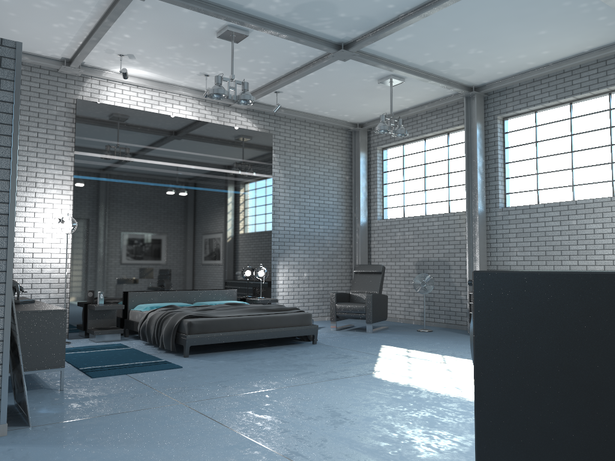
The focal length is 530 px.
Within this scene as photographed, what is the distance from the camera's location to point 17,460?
287 cm

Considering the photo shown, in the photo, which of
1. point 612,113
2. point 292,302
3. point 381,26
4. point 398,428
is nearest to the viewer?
point 398,428

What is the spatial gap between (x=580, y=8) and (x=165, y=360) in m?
6.15

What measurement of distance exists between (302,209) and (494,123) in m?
3.78

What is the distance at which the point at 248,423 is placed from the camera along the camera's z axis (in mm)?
3570

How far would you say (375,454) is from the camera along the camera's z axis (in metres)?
2.99

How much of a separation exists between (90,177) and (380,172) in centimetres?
560

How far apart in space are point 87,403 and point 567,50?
716 cm

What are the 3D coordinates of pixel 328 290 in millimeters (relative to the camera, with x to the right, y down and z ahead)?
(411, 1186, 10574)

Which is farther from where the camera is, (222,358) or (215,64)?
(215,64)

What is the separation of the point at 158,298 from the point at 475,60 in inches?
231

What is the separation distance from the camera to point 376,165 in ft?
35.7

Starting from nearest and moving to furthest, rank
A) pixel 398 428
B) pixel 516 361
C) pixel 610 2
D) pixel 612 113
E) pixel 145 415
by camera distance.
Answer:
pixel 516 361 < pixel 398 428 < pixel 145 415 < pixel 610 2 < pixel 612 113

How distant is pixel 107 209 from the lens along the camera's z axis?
314 inches

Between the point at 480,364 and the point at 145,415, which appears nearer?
the point at 480,364

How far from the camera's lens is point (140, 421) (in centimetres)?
361

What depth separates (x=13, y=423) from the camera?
11.6ft

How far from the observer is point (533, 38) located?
6869mm

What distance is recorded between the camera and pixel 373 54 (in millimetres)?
7394

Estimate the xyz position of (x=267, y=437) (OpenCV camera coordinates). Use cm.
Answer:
(-25, 128, 328)

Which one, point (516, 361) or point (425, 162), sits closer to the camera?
point (516, 361)

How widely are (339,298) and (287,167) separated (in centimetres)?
279

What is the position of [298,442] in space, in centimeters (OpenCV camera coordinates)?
(-5, 127, 318)
